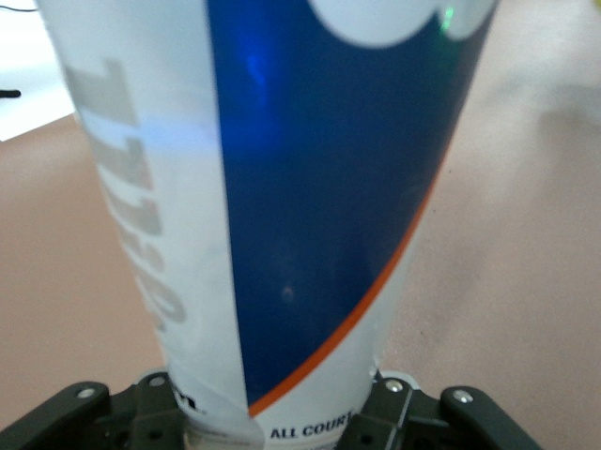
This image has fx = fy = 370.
sensor-to-can at (281, 205) distance = 6 cm.
closer: the point at (444, 274) or the point at (24, 153) = The point at (444, 274).
less depth (the point at (318, 332) vs the point at (476, 174)) = The point at (318, 332).
range to the point at (352, 272) = 7 cm.
the point at (82, 27) ↔ the can at (281, 205) distance = 4 cm.
deeper of the point at (82, 27) and the point at (74, 196) = The point at (74, 196).
